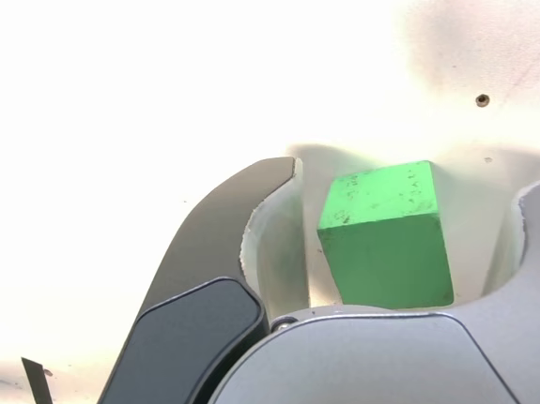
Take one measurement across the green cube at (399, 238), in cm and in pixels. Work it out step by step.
Real size ~ 3.8 cm
Edge pixels: (324, 252), (441, 231)
Apparent size = sqrt((441 - 324)**2 + (252 - 231)**2) = 119 px
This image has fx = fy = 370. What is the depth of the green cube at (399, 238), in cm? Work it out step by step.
Depth = focal length * real size / apparent size = 370 * 3.8 / 119 = 11.8 cm
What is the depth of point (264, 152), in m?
0.160
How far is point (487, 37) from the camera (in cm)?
11.9
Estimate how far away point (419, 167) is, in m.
0.138
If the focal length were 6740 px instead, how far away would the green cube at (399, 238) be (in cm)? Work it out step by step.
Depth = focal length * real size / apparent size = 6740 * 3.8 / 119 = 215.2 cm
